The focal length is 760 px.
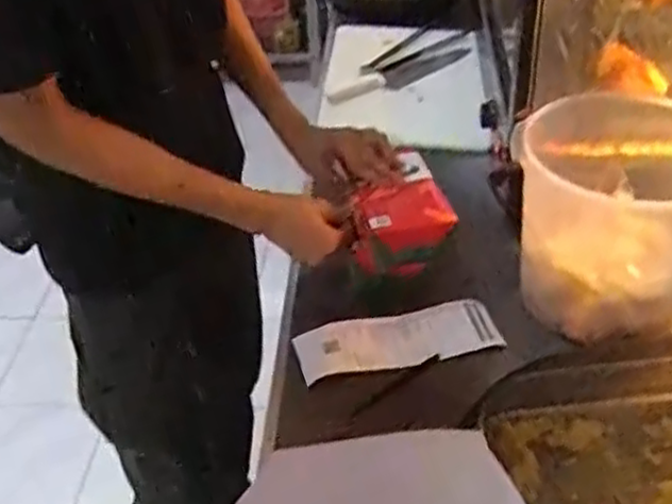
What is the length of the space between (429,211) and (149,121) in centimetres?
42.6

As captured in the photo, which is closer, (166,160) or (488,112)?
(166,160)

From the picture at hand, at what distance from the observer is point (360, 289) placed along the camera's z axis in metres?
1.057

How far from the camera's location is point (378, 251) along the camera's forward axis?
3.164 ft

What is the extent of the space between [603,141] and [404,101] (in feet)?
1.538

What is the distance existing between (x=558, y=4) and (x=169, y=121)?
0.552 meters

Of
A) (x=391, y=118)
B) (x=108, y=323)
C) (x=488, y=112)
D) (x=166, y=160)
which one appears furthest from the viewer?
(x=391, y=118)

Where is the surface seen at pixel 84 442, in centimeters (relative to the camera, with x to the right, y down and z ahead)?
(-59.1, 45.0, 182.6)

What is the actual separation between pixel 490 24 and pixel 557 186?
1.561 ft

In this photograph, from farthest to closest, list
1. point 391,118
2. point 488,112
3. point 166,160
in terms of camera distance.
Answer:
point 391,118, point 488,112, point 166,160

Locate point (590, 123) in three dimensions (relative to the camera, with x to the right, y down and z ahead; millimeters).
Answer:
(322, -162, 953)

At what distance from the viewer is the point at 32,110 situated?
0.762 metres

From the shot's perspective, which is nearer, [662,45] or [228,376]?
[662,45]

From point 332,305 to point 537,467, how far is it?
0.408 m

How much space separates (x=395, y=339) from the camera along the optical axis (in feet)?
3.009

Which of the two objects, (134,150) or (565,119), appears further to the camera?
(565,119)

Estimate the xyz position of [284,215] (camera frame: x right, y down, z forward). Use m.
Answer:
(-0.061, -0.044, 0.924)

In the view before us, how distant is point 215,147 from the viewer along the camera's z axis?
3.769ft

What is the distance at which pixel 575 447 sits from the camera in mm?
780

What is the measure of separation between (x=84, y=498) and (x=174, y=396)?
2.498 ft

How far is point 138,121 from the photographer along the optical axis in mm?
1106

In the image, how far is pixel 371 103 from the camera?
1352 mm

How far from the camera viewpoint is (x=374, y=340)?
91.4cm
